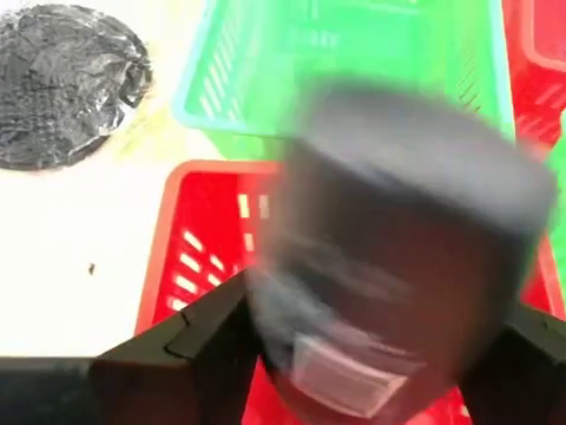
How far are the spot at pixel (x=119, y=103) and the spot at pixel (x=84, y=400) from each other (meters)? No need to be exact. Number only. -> 0.18
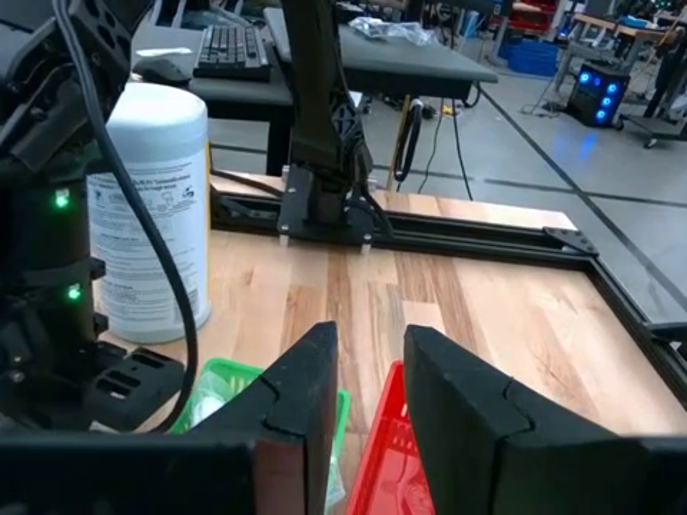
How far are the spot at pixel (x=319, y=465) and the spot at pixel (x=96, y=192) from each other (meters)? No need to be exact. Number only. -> 0.33
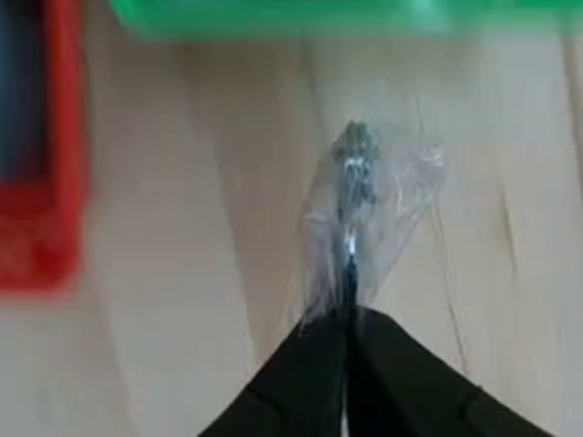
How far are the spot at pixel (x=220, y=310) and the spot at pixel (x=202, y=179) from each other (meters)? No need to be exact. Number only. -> 0.04
